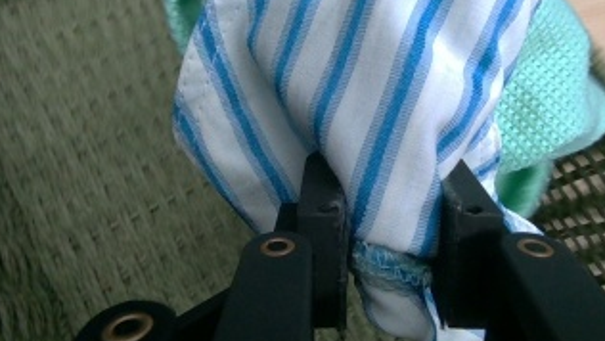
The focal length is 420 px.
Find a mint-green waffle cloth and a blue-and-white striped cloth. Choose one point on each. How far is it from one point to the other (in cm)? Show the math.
Mint-green waffle cloth: pixel (558, 112), depth ≈ 10.8 cm
Blue-and-white striped cloth: pixel (360, 33), depth ≈ 8.2 cm
Gap across the image ≈ 5.4 cm
Depth gap = 10.8 - 8.2 = 2.6 cm
Total distance = √(gap across the image² + depth gap²) = √(5.4² + 2.6²) = 6.0 cm
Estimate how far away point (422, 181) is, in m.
0.082
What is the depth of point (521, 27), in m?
0.086
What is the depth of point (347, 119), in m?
0.083
